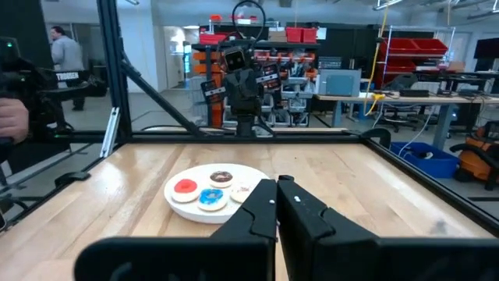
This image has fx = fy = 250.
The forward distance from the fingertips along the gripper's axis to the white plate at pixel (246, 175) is 36.6 centimetres.
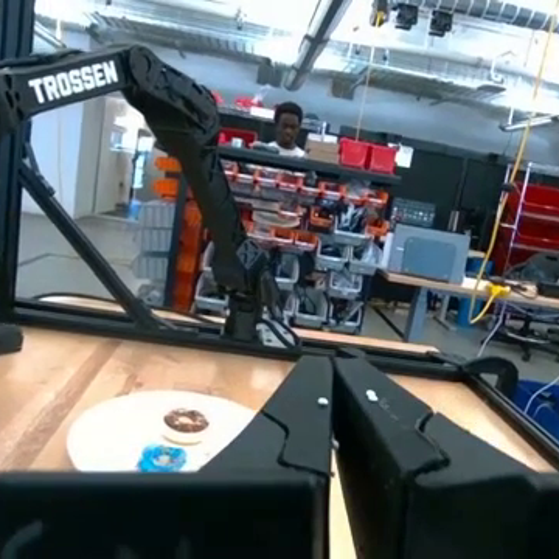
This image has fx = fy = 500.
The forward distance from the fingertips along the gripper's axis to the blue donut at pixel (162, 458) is 24.8 centimetres.
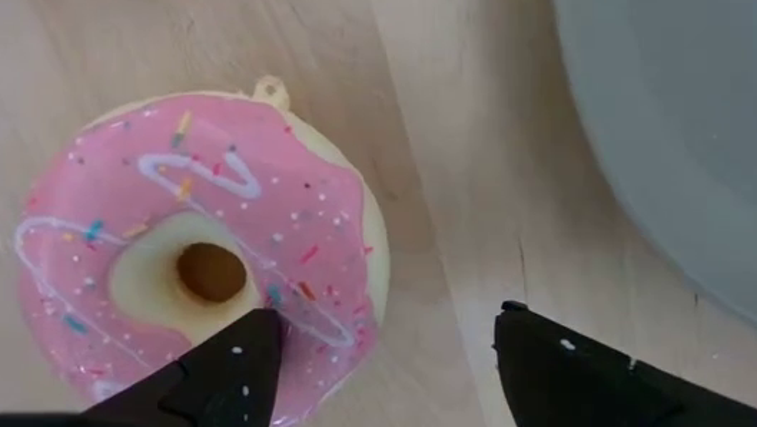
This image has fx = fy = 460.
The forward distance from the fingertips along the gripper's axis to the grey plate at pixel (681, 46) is 1.3 centimetres.
